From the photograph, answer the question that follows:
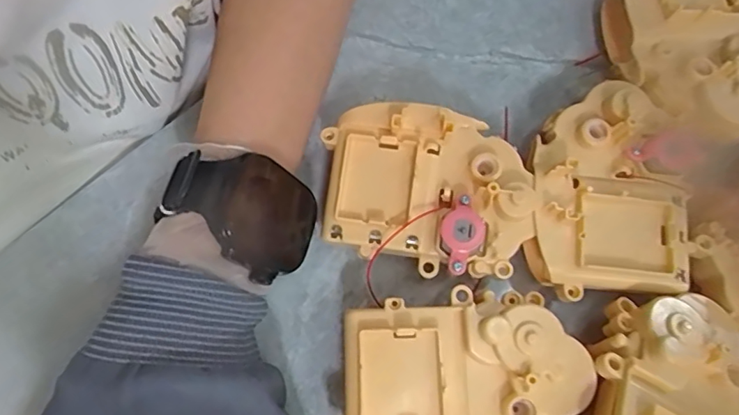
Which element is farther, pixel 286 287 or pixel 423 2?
pixel 423 2

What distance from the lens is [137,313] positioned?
0.198 meters

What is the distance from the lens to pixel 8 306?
9.73 inches

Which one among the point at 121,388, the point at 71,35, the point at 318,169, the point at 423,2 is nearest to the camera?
the point at 121,388

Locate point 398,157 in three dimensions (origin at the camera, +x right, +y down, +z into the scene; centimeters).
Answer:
(1.3, -2.3, 24.1)

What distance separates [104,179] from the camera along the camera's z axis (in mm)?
266

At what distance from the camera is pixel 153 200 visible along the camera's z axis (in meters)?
0.262

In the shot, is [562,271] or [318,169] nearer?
[562,271]

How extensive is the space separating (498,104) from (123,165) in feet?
0.641

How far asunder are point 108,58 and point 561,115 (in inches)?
8.07

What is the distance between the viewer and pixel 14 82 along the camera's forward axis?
235mm

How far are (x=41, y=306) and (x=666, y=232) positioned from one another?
0.285m

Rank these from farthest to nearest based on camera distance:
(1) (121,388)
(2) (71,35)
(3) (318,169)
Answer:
(3) (318,169), (2) (71,35), (1) (121,388)

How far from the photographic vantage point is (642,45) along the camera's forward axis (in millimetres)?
265

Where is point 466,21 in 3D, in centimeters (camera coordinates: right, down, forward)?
(5.4, -10.4, 29.7)

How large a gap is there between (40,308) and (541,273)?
0.762ft

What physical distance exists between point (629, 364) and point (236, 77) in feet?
0.646

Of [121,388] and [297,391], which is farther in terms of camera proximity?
[297,391]

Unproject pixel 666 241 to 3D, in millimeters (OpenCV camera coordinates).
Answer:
(130, 15, 233)

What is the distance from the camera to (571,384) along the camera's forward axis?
0.210 meters

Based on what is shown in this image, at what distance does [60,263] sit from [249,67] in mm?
132

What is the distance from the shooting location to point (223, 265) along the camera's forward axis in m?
0.208

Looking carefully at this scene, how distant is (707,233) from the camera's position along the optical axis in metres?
0.239
